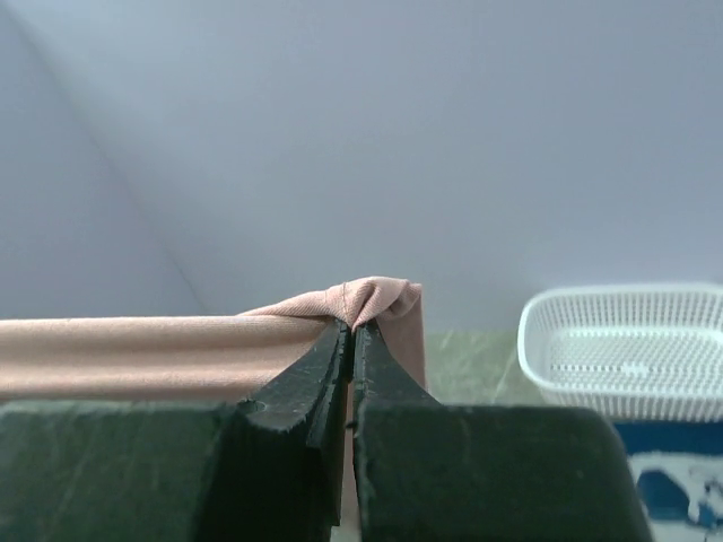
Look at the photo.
Prompt: From this vantage point, how far off is the basket at (633, 344)?
Response: I'd say 0.775 m.

Prompt: Determine whether the pink t-shirt at (159, 353) or the blue t-shirt at (678, 480) is closer to the camera.
Response: It's the pink t-shirt.

Prompt: Compared with the surface at (276, 353), is the surface at (624, 128) closer to the camera?
Response: No.

Prompt: Am I right that the surface at (472, 307) is closer to the camera than the surface at (403, 332), or not?
Response: No.

